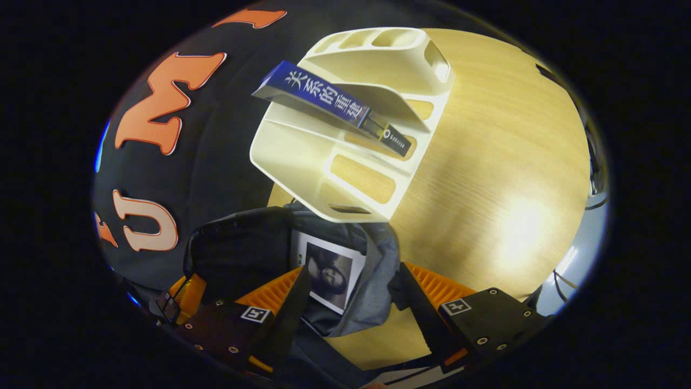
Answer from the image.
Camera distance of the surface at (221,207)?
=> 0.505m
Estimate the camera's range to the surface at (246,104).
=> 0.377m
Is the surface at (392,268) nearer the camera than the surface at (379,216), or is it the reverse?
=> the surface at (392,268)
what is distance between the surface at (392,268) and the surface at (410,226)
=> 0.077m
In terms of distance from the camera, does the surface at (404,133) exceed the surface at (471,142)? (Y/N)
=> Y
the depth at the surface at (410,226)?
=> 0.253m
